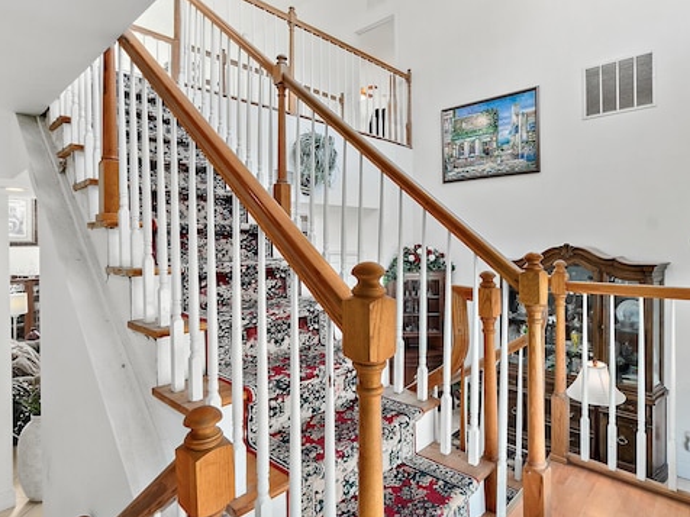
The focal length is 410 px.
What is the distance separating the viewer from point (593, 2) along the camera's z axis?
11.0 feet

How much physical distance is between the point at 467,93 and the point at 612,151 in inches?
62.6

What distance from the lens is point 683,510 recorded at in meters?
1.60

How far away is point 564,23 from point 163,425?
426 centimetres

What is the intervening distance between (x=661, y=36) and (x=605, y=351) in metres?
2.48

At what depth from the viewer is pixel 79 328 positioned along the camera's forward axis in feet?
5.51

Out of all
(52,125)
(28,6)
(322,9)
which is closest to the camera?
(28,6)

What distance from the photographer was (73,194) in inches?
79.6

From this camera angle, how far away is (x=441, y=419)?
1681 mm

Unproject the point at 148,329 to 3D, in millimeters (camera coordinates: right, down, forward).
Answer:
(-655, 238, 1463)

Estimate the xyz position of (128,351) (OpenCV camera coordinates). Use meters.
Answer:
(-0.81, 0.35, 1.65)

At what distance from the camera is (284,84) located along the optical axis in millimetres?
2282

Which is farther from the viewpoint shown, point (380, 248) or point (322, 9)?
point (322, 9)

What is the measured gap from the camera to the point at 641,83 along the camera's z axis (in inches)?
123

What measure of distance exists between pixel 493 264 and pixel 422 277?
0.29 m

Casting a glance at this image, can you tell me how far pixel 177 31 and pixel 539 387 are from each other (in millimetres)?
3483

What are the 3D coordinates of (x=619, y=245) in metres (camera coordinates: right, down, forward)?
(2.26, -0.11, 3.23)

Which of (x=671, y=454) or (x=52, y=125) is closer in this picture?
(x=671, y=454)

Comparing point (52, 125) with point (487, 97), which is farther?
point (487, 97)

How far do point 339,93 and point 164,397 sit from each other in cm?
393

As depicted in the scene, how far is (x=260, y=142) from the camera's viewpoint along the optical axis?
251cm

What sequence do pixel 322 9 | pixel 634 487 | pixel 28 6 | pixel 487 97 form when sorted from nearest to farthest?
pixel 28 6, pixel 634 487, pixel 487 97, pixel 322 9

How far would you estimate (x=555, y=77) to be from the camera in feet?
11.8
